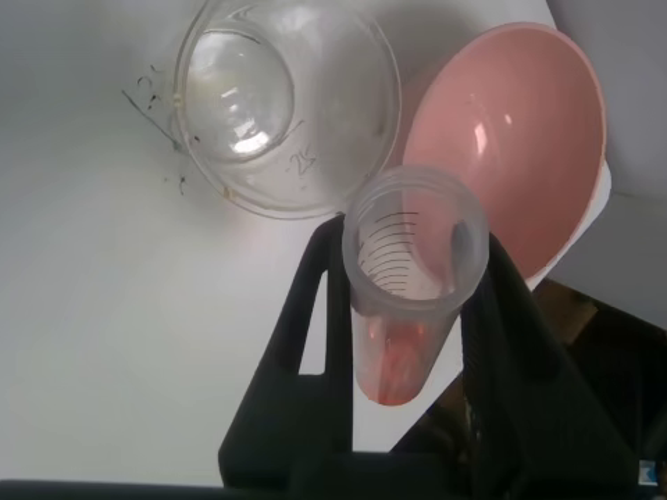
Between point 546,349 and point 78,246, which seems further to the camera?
point 78,246

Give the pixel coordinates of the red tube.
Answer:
(410, 278)

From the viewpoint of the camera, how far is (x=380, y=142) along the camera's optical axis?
28.5 cm

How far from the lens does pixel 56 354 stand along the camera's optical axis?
9.78 inches

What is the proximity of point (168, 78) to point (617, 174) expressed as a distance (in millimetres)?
385

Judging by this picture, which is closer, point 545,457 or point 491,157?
point 545,457

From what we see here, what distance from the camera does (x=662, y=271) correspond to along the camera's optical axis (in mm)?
484

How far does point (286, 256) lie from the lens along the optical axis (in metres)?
0.28

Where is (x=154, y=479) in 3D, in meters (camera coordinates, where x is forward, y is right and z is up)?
(0.297, -0.115, -0.149)

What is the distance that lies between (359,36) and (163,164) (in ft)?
0.43

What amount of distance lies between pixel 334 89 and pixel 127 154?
11.8cm

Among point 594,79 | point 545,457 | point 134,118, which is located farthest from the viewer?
point 594,79

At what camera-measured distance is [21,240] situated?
0.741ft

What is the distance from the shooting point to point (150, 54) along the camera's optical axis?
8.79 inches

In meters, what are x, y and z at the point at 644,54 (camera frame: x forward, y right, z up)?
(0.285, 0.207, 0.130)

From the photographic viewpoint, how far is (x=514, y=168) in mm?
306

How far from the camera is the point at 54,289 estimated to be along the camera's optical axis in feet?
0.78

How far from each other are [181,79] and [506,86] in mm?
189
